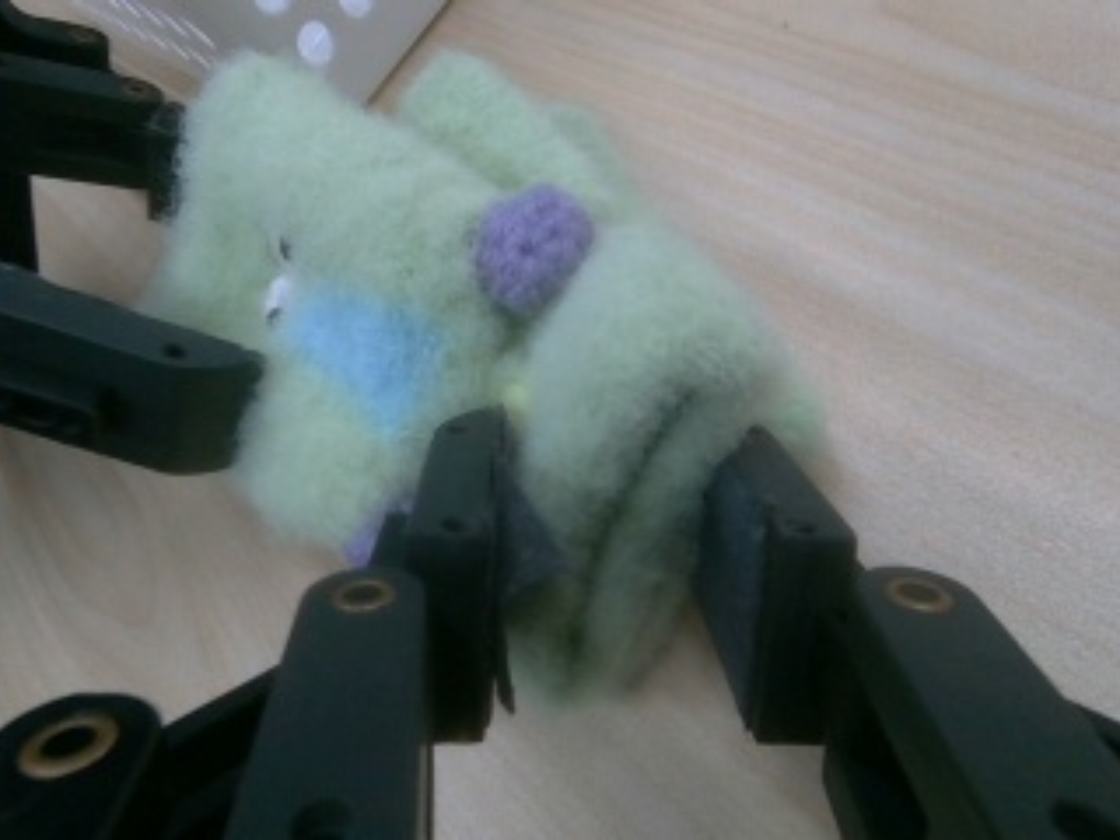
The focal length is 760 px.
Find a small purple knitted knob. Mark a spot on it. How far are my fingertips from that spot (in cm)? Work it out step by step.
Where the fingertips would meet: pixel (583, 464), depth ≈ 11.2 cm
Small purple knitted knob: pixel (537, 246), depth ≈ 8.6 cm
Forward = object depth - fingertip depth = 8.6 - 11.2 = -2.6 cm
Right of the fingertips ≈ -0.7 cm
Down from the fingertips ≈ -2.6 cm
Distance = √(forward² + right² + down²) = √((-2.6)² + (-0.7)² + (-2.6)²) = 3.7 cm
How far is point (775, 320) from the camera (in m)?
0.12
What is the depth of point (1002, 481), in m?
0.10
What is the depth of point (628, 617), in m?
0.09
